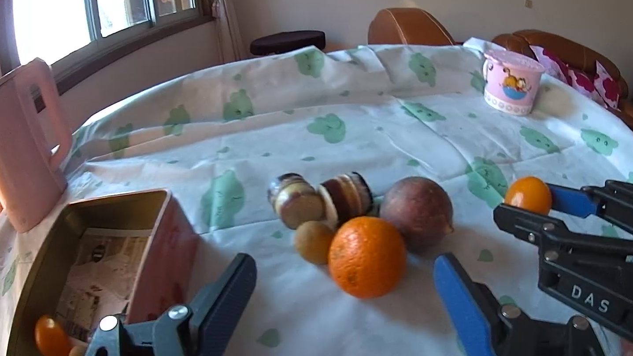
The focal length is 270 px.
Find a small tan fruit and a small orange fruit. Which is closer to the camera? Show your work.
Small tan fruit: at (314, 237), depth ≈ 16.3 cm
Small orange fruit: at (368, 253), depth ≈ 13.4 cm
Depths: 13.4 < 16.3
Answer: small orange fruit
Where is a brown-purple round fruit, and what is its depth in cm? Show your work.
Location: (417, 205)
Edges: (394, 184), (443, 238)
Span in the image = √((443 − 394)² + (238 − 184)²) = 73 px
Real span ≈ 4.5 cm
Depth = focal length × real span / span in the image = 270 × 4.5 / 73 = 16.6 cm
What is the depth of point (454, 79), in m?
0.40
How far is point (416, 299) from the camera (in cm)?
14.8
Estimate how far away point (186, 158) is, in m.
0.27
